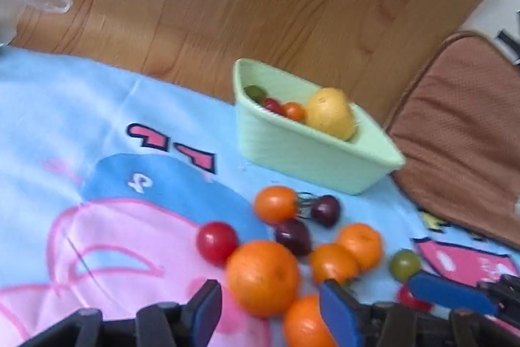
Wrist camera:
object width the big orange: 4.0 cm
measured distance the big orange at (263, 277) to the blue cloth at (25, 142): 19.0 cm
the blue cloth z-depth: 20.7 cm
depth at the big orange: 18.0 cm
